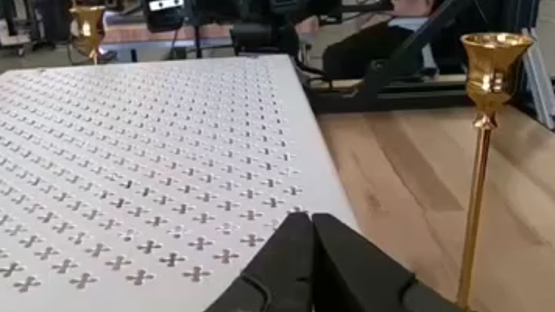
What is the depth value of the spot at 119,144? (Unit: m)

0.25

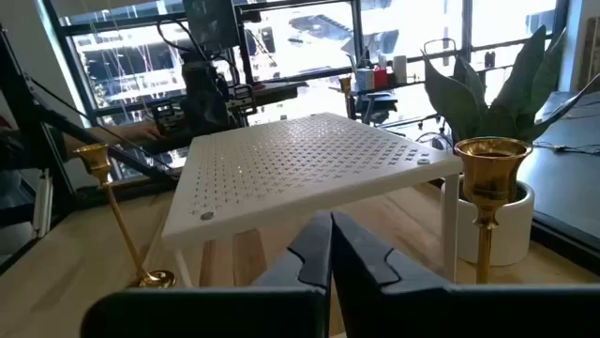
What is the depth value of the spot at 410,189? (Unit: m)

0.54

